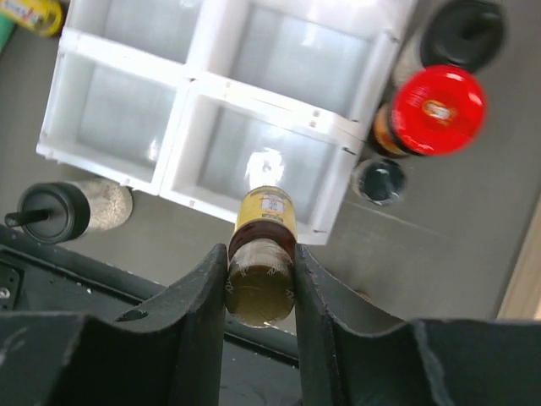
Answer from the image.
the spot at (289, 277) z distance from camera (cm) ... 10.6
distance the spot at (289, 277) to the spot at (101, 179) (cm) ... 37.0
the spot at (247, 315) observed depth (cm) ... 7.4
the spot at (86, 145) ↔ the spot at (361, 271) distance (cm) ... 37.8
